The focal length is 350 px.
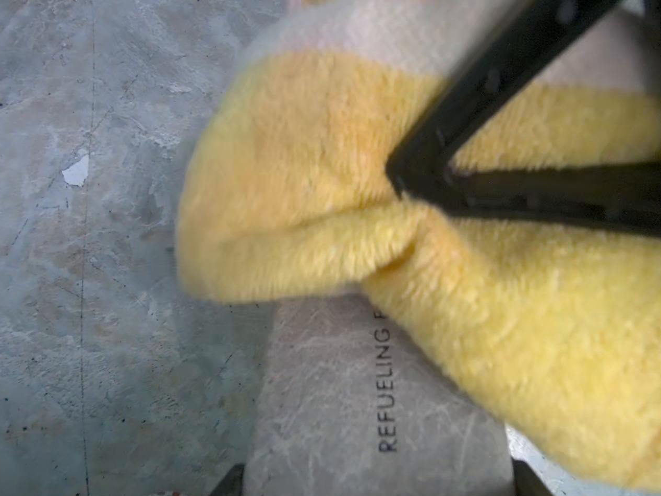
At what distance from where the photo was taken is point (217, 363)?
21.2 centimetres

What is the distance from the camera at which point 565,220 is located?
7.0 cm

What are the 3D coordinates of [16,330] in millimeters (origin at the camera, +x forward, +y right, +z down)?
(223, -176, 45)

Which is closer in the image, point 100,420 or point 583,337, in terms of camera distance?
point 583,337

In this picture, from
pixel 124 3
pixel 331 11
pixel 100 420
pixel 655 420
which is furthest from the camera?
pixel 124 3

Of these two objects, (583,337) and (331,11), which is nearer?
(583,337)

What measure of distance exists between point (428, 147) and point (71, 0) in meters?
0.347

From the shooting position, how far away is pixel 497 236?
0.077 m

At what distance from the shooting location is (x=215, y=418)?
0.660ft

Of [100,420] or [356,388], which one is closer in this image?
[356,388]

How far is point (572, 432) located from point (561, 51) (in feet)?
0.250

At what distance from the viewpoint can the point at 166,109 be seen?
0.275 metres

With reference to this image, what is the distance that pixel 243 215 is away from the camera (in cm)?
10.0

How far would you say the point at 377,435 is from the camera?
8.3cm

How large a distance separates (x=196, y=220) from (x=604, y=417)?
4.57 inches

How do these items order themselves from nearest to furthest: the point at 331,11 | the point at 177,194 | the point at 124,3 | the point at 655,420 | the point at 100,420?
the point at 655,420
the point at 331,11
the point at 100,420
the point at 177,194
the point at 124,3

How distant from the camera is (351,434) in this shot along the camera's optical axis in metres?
0.084

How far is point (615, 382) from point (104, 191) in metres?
0.284

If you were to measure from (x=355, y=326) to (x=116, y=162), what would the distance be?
0.752ft

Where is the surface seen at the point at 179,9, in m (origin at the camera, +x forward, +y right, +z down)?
(0.308, -0.114, -0.172)

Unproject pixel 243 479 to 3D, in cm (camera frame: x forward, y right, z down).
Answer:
(8.3, -2.0, 5.2)

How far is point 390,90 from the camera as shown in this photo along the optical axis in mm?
83

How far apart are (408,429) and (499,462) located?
0.076 feet
